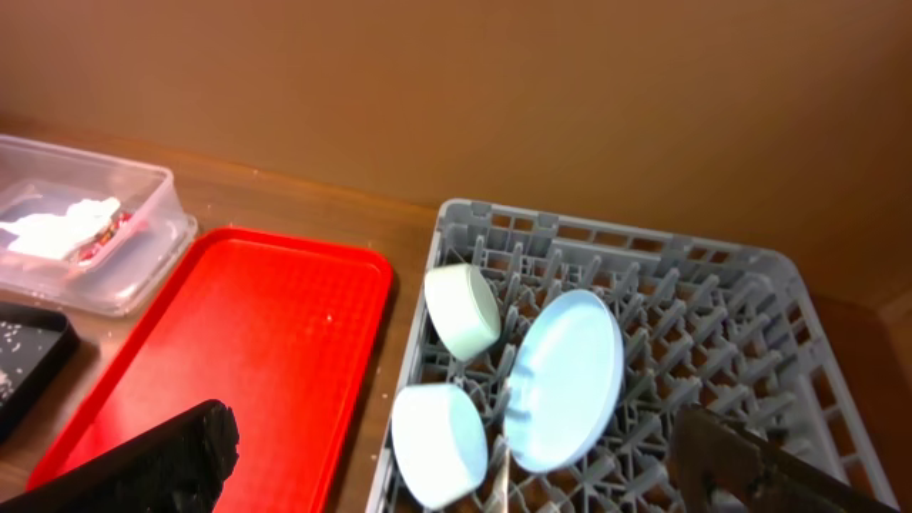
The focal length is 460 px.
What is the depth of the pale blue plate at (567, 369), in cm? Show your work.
Real size ≈ 18.3 cm
Edges: (533, 472), (595, 296)
Size in pixels = √((595 − 533)² + (472 − 296)²) = 187 px
Depth = focal length × real size ÷ size in pixels = 460 × 18.3 ÷ 187 = 45.0 cm
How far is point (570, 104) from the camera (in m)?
0.595
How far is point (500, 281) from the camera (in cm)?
67.4
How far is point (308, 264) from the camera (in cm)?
68.4
